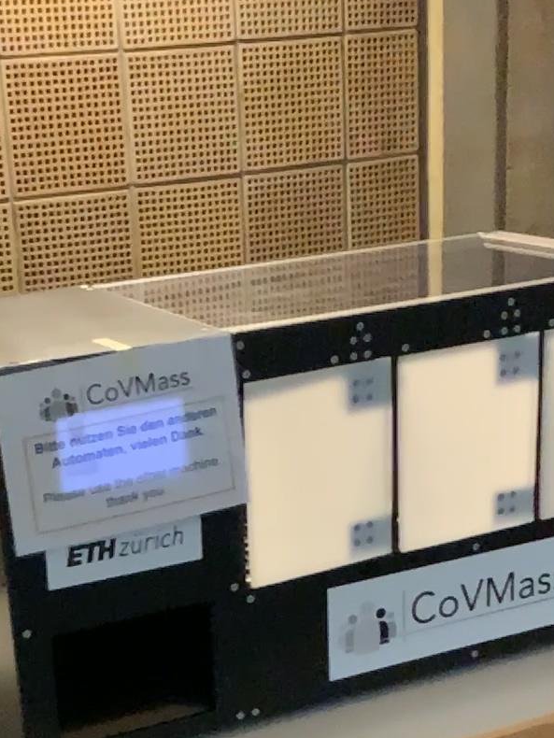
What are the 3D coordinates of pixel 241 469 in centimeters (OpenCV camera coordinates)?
(-4, 12, 180)

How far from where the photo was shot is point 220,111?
3051mm

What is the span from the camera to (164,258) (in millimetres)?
3034

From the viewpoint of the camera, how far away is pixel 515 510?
2.03 metres

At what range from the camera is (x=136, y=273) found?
9.84ft

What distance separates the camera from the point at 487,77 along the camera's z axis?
338 centimetres

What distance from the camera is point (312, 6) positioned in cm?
312

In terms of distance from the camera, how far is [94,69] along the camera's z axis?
2.90 meters

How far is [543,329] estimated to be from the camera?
2.01 meters

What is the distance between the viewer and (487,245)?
2.35m

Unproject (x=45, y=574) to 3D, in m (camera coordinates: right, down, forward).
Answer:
(-0.27, 0.24, 1.70)

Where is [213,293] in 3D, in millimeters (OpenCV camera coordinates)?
(-82, -96, 1957)
